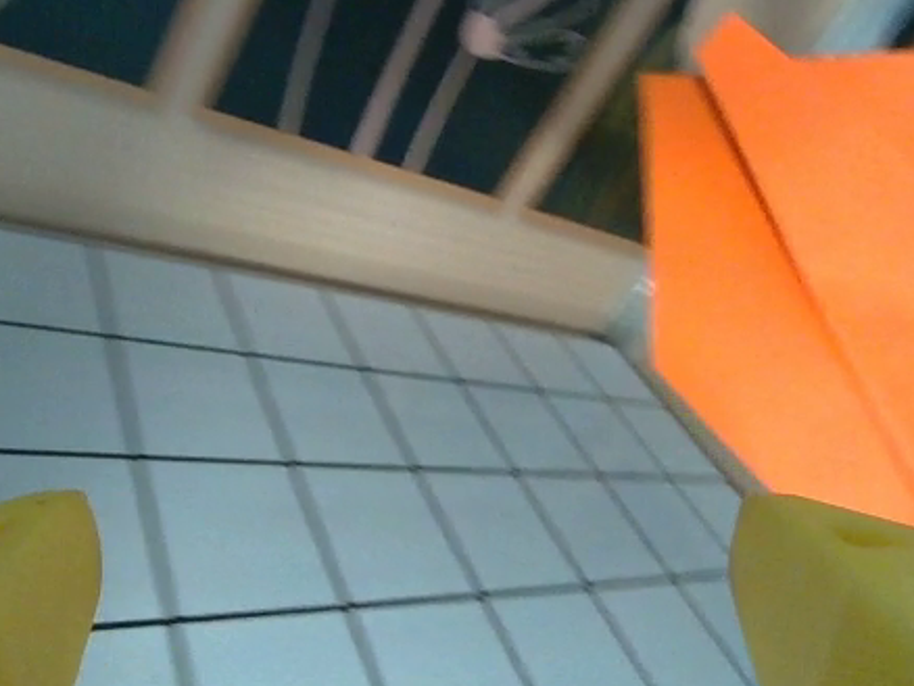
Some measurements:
Query: does the bright orange paper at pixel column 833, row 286 fall within 110 millimeters of gripper tips
Answer yes or no.
Result: No
